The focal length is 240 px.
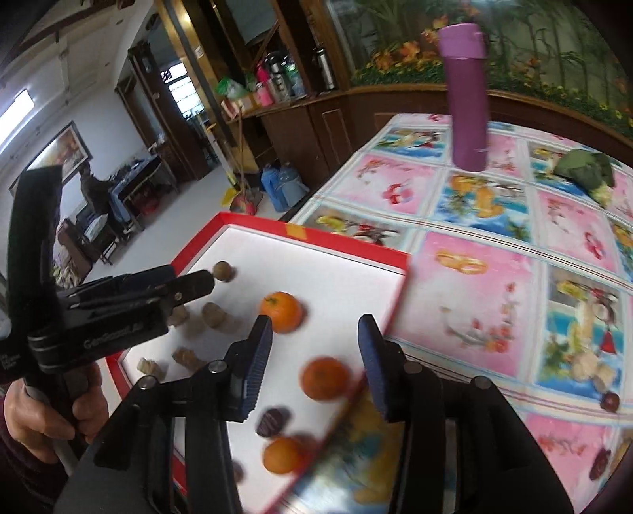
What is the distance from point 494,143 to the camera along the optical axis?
314mm

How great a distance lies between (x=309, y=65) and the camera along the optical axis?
111.8 cm

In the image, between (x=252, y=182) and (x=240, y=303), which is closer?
(x=240, y=303)

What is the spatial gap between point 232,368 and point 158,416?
3.4 cm

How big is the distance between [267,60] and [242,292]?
1780 millimetres

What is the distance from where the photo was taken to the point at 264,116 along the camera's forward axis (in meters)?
1.40

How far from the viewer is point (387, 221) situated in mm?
276

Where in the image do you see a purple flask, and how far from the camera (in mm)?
(467, 99), 221 mm

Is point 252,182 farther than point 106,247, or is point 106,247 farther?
point 106,247

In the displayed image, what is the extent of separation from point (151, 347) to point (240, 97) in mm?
1825

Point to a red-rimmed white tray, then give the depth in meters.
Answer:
(396,277), 0.213 meters

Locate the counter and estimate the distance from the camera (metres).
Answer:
(495, 245), 0.202 metres

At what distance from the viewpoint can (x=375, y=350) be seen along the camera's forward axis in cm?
8.9

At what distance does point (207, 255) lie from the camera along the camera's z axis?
12.23 inches

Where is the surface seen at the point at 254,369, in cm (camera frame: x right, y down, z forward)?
(-2.2, 4.1, 8.3)

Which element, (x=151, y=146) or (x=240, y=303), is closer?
(x=240, y=303)

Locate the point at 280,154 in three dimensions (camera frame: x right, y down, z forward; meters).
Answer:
(-0.233, -0.759, 1.612)

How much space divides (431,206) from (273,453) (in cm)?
29.7

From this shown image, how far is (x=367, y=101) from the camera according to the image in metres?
1.10

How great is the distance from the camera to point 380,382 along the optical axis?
7.6 centimetres
